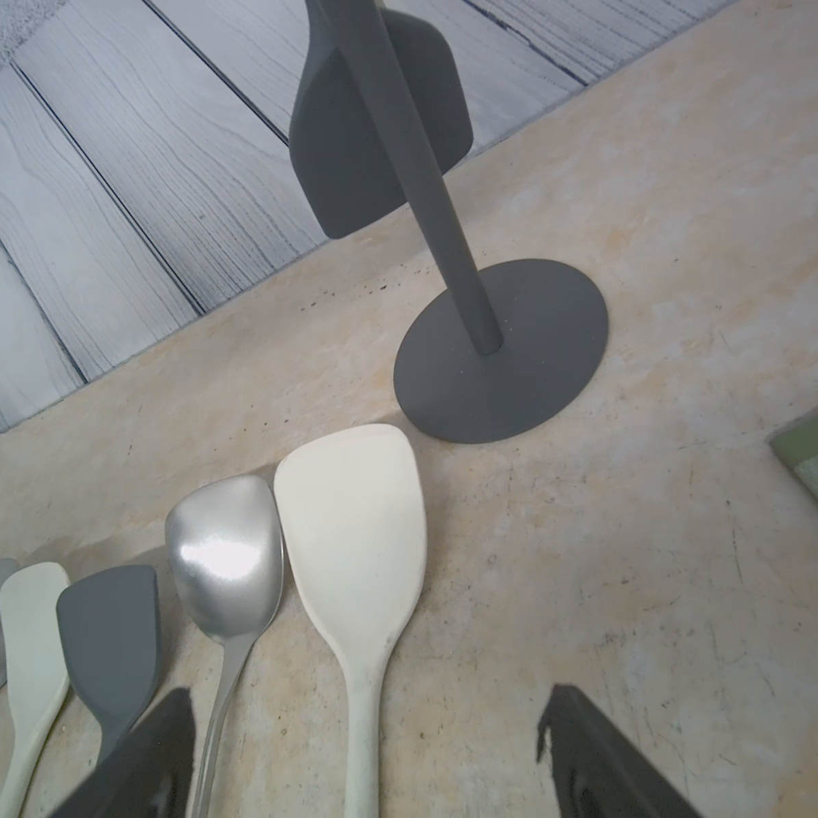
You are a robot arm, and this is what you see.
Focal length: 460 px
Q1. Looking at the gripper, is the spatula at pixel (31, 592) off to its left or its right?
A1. left

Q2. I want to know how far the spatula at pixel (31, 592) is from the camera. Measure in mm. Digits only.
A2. 347

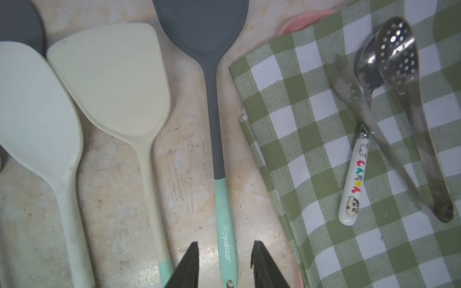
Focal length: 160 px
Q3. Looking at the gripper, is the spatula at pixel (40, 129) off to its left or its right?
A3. left

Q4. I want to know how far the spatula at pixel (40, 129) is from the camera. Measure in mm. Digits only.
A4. 150

